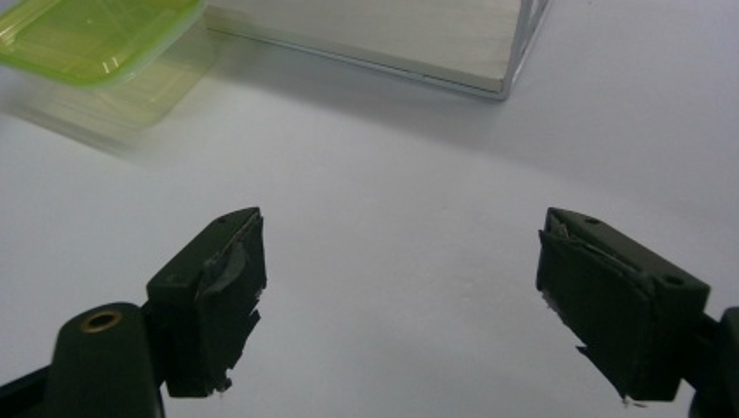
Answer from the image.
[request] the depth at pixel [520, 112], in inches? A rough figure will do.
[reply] Depth: 9 in.
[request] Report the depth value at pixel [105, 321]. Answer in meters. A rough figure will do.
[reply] Looks like 0.06 m.
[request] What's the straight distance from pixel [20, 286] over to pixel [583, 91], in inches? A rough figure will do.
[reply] Looks like 14 in.
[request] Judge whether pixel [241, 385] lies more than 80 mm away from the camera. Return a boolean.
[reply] true
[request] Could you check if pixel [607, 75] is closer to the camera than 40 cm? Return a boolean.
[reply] true
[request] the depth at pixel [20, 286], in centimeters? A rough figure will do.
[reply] Its depth is about 21 cm.
